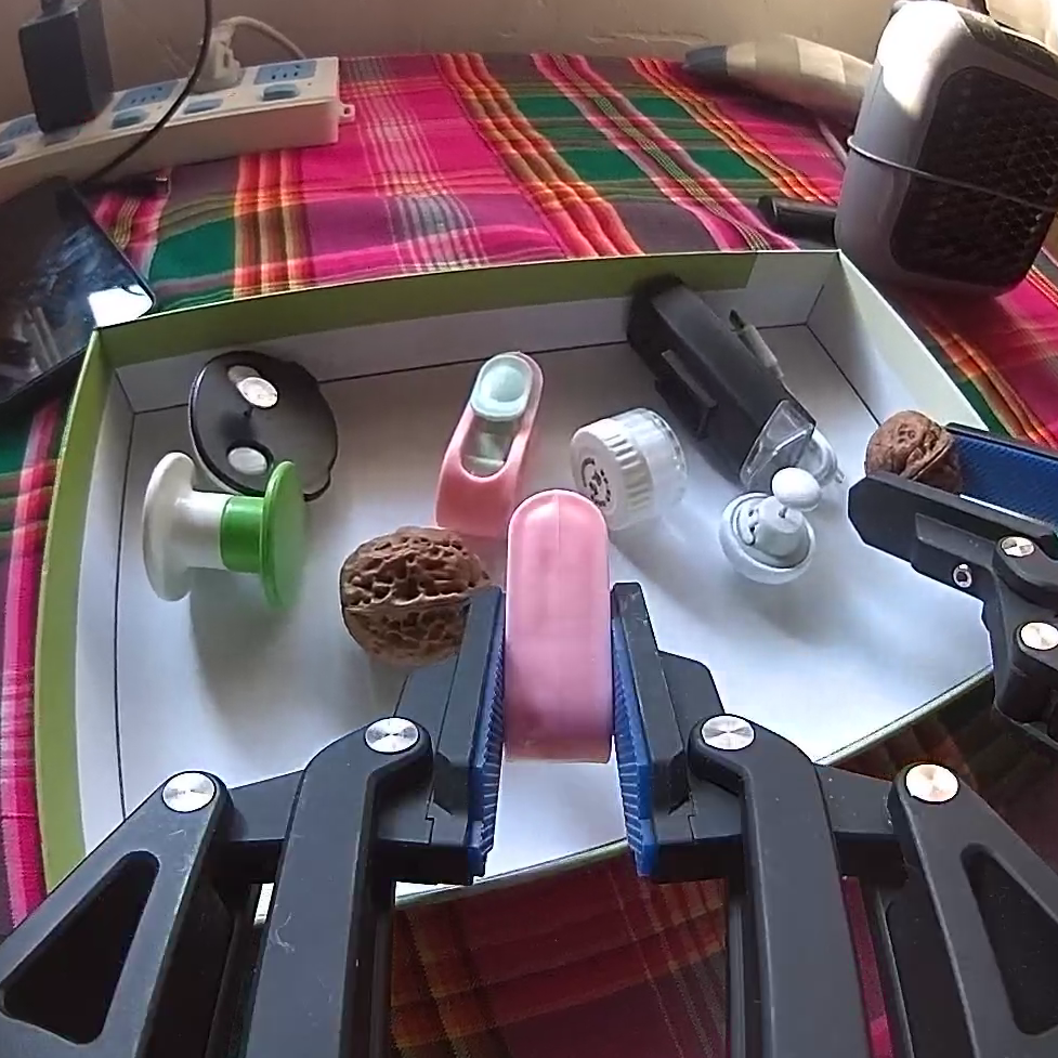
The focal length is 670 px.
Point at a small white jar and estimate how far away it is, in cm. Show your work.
Pixel: (628, 455)
Opposite edges: (613, 416), (647, 525)
Size in pixels = sqrt((647 - 613)^2 + (525 - 416)^2) = 114 px
Actual size: about 2.8 cm
Distance from the camera = focal length * actual size / size in pixels = 670 * 2.8 / 114 = 16.5 cm
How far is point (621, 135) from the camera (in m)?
0.342
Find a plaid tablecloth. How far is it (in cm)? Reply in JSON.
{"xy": [469, 165], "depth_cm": 29.8}
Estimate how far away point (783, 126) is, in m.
0.397
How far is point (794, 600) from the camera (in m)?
0.163
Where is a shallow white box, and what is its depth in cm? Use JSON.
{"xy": [63, 522], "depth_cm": 11.6}
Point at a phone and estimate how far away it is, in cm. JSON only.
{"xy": [41, 284], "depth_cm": 19.8}
